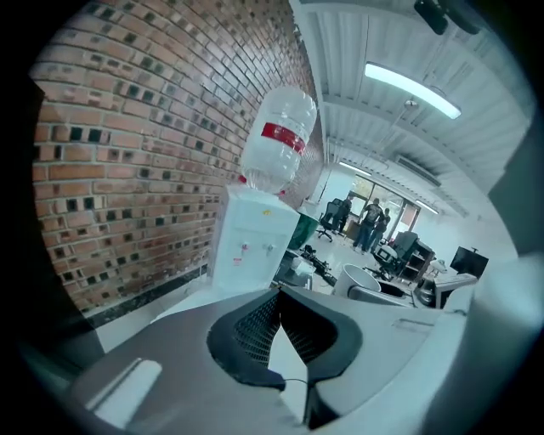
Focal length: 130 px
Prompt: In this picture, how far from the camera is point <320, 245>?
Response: 274cm

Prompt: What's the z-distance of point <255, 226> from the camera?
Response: 45cm

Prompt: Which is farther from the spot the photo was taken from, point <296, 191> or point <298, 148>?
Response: Point <296, 191>

